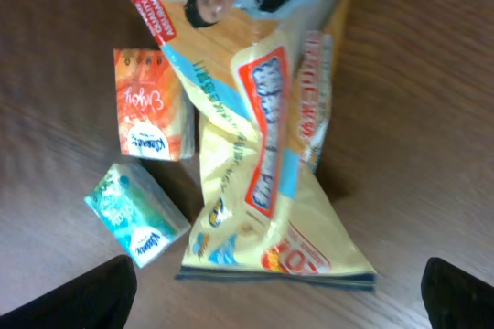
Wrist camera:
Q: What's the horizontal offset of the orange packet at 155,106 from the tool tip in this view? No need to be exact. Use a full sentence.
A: The lateral shift required before the jaws line up with the orange packet at 155,106 is 8 cm left.
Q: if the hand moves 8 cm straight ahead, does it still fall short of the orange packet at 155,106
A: yes
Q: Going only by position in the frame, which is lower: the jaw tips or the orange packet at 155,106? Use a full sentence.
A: The jaw tips are lower in the frame.
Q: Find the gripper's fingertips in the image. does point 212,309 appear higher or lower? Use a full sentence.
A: Point 212,309 is lower in the image.
